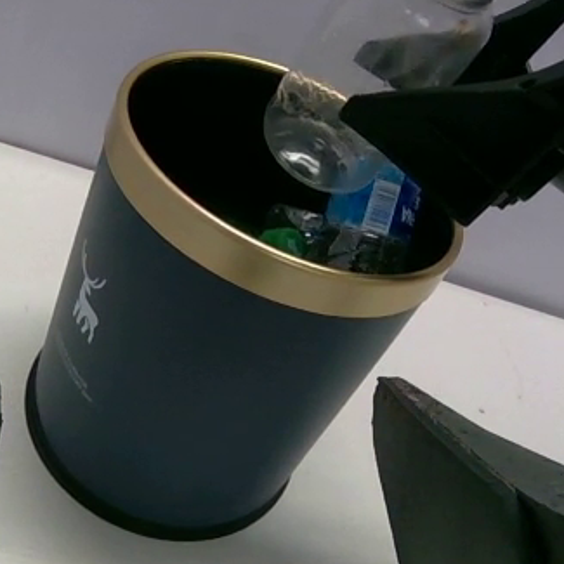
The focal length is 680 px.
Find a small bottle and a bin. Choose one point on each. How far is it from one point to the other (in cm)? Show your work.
Small bottle: pixel (406, 18), depth ≈ 29.9 cm
Bin: pixel (203, 353), depth ≈ 36.8 cm
Offset across the image ≈ 17.6 cm
Depth offset = 36.8 - 29.9 = 6.9 cm
Total distance = √(offset across the image² + depth offset²) = √(17.6² + 6.9²) = 18.9 cm
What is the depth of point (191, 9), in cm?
66.0
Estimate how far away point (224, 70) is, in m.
0.46
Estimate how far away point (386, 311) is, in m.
0.36
